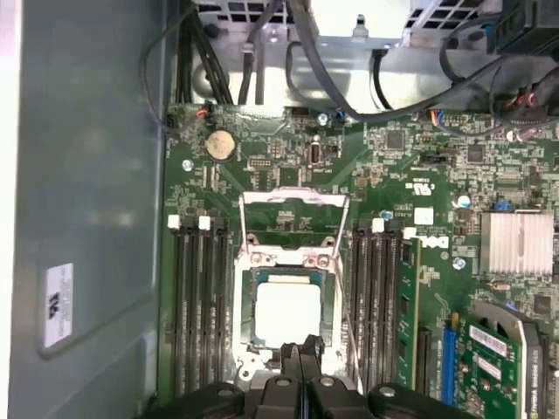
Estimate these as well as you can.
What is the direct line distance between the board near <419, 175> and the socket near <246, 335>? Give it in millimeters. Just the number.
168
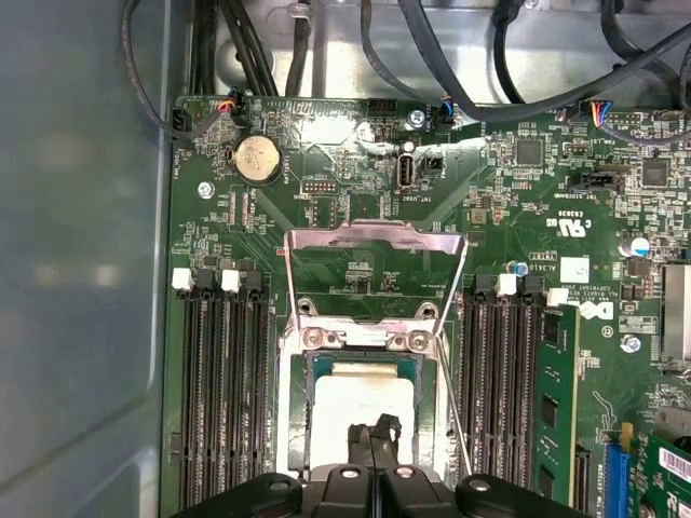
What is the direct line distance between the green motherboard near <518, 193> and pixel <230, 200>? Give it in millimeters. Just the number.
132
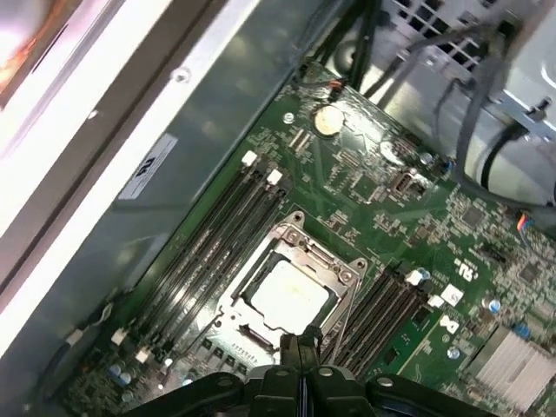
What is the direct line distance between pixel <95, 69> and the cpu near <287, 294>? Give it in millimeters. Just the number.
183
